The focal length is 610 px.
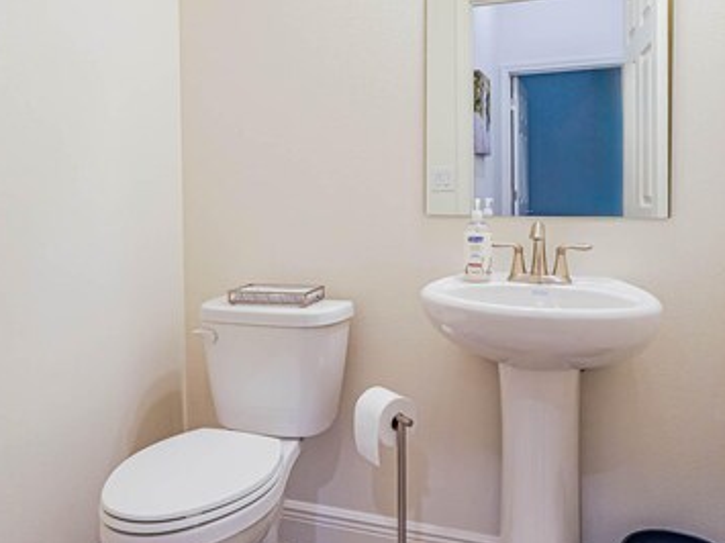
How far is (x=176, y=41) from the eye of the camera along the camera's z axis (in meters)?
1.87

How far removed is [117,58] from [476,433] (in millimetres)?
1441

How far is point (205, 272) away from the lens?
1.97m

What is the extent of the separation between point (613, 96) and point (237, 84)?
1079mm

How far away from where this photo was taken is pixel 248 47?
71.6 inches

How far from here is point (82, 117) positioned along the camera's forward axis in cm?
153

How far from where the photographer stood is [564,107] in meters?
1.59

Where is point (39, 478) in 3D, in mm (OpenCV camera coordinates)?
(-767, 482, 1491)

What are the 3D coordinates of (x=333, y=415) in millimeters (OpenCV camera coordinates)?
(-85, 393, 1785)

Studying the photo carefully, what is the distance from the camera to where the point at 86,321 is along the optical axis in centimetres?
160

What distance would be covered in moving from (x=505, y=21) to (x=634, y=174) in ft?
1.70

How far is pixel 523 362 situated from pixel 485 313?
0.49 feet

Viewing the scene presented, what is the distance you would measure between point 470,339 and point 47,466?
1053 mm

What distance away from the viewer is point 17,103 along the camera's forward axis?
134 cm

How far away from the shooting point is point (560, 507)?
148 centimetres

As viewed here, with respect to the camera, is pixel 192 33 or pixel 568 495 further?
pixel 192 33

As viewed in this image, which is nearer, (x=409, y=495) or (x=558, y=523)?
(x=558, y=523)

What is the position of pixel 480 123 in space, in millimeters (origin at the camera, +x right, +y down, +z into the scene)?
(321, -410, 1654)

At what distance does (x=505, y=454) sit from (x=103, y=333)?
3.52 feet

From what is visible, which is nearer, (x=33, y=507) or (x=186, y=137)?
(x=33, y=507)

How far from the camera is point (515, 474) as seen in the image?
1482 millimetres
